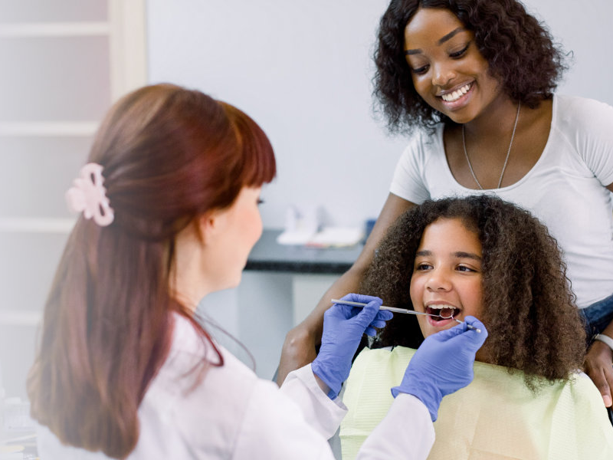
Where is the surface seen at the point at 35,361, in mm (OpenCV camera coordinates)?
(-332, 161, 1042)

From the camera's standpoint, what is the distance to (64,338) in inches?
38.0

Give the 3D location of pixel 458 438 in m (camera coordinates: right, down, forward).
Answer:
(0.25, 0.34, 1.35)

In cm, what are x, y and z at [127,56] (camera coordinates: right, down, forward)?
(-37, -36, 175)

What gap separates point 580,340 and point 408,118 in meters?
0.48

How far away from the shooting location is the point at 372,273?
57.6 inches

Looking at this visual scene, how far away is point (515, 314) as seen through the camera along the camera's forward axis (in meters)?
1.33

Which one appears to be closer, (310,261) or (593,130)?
(593,130)

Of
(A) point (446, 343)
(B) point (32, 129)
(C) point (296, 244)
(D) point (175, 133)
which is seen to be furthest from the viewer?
(C) point (296, 244)

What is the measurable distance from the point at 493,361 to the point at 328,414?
29 centimetres

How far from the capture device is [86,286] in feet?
3.09

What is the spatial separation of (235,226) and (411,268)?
1.79ft

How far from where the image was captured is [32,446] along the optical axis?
1.78 m

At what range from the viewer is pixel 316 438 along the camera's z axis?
0.96 meters

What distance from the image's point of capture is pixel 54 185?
201 cm

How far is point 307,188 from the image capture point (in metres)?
2.26

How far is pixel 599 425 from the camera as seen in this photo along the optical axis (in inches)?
51.1

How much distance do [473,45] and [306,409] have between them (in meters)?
0.62

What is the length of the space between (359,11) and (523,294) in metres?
0.87

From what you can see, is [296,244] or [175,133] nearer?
[175,133]

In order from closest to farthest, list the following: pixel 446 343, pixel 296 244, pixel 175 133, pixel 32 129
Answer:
pixel 175 133, pixel 446 343, pixel 32 129, pixel 296 244

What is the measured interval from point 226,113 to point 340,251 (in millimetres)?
1383

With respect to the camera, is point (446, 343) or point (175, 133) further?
point (446, 343)
